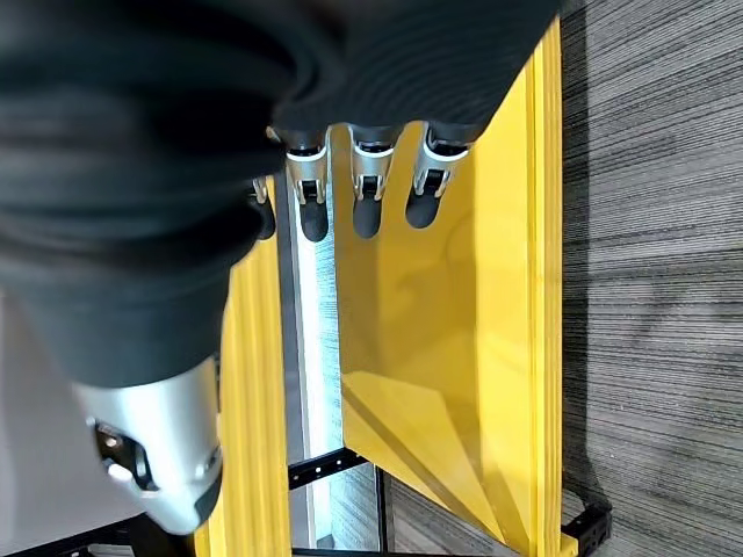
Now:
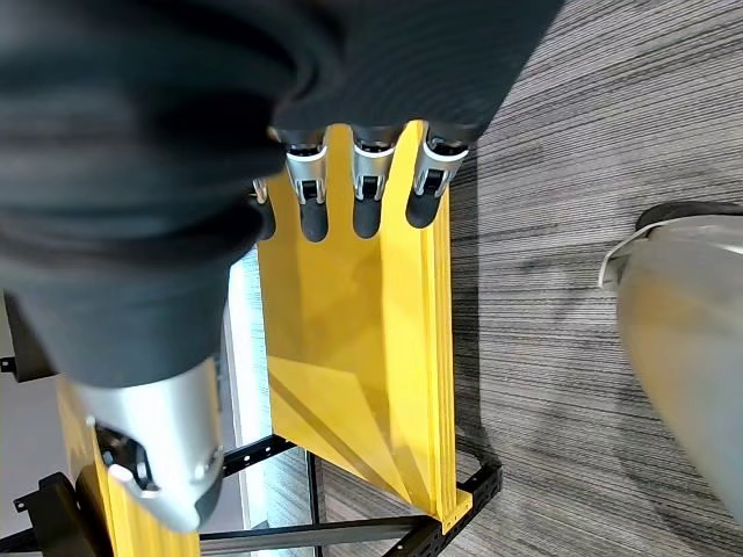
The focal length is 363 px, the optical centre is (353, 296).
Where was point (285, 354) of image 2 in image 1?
[359, 364]
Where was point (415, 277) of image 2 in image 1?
[519, 284]
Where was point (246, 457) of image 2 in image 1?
[317, 469]
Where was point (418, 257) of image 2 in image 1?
[524, 260]
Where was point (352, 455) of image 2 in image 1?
[431, 478]
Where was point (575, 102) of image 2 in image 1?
[717, 83]
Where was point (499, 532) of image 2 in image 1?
out of view
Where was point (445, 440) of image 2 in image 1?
[550, 471]
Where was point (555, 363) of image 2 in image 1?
[689, 392]
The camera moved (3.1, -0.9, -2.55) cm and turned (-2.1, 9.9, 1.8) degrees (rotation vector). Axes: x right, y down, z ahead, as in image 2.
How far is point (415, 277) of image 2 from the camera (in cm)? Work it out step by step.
Match in image 1: (519, 284)
Lens distortion: small
With the camera's turn undone = (519, 284) rotated by (2.1, -9.9, -1.8) degrees = (448, 268)
Disparity in x = 448 − 415 = 33 px
Pixels from centre = 448 − 353 = 95 px
Depth = (focal length × move right − pixels from centre × move ahead) / disparity = (363 × 3.1 − 95 × (-2.55)) / 33 = (1125.3 − (-242.25)) / 33 = 1367.55 / 33 = 41.4 cm
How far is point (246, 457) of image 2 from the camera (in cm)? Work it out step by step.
Match in image 1: (317, 469)
Lens distortion: small
With the camera's turn undone = (317, 469) rotated by (2.1, -9.9, -1.8) degrees = (259, 460)
Disparity in x = 259 − 246 = 13 px
Pixels from centre = 259 − 353 = -94 px
Depth = (focal length × move right − pixels from centre × move ahead) / disparity = (363 × 3.1 − (-94) × (-2.55)) / 13 = (1125.3 − 239.7) / 13 = 885.6 / 13 = 68.1 cm
